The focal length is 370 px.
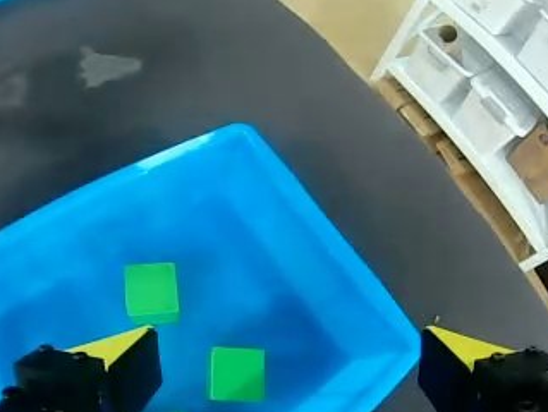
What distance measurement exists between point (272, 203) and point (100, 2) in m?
0.357

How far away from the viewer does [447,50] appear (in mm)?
1245

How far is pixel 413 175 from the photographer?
12.86 inches

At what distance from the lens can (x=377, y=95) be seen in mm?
373

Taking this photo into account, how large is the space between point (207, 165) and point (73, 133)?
0.139 metres

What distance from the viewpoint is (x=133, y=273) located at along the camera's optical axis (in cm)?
19.4

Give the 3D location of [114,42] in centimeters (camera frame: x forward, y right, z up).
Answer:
(32.8, -17.1, 17.0)

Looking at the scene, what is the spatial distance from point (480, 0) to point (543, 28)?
0.259 meters

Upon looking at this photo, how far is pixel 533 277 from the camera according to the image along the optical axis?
1.261 metres

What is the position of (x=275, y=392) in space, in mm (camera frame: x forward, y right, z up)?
(210, -1, -118)

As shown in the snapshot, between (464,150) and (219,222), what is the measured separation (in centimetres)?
137.4

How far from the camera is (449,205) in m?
0.321

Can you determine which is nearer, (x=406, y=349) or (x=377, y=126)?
(x=406, y=349)

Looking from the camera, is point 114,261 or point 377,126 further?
point 377,126

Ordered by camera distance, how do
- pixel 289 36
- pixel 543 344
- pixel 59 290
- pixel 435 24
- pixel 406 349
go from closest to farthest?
1. pixel 406 349
2. pixel 59 290
3. pixel 543 344
4. pixel 289 36
5. pixel 435 24

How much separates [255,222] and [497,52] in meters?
1.198

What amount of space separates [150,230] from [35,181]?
0.108 m

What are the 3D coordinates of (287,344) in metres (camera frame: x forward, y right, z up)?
(0.227, 0.008, -0.091)

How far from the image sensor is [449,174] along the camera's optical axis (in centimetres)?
34.1

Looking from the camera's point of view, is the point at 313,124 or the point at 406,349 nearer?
the point at 406,349

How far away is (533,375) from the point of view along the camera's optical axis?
58 mm

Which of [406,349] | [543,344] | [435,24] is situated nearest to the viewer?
[406,349]

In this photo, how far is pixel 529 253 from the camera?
1.290 metres
